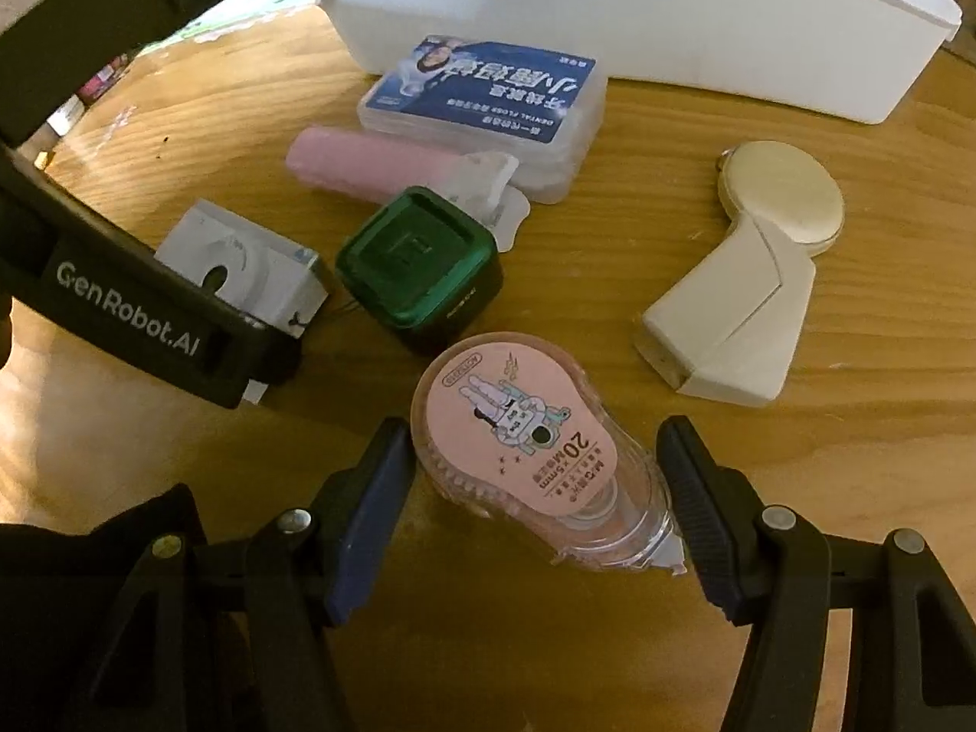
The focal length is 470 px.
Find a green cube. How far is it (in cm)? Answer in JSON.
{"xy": [420, 267], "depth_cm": 12.3}
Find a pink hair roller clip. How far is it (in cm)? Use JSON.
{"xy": [378, 160], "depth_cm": 16.3}
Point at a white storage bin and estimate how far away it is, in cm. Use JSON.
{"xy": [631, 7], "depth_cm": 16.6}
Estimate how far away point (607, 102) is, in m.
0.204
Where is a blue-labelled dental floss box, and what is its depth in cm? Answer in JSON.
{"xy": [486, 106], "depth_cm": 16.0}
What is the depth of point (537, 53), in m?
0.173
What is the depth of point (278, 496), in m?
0.135
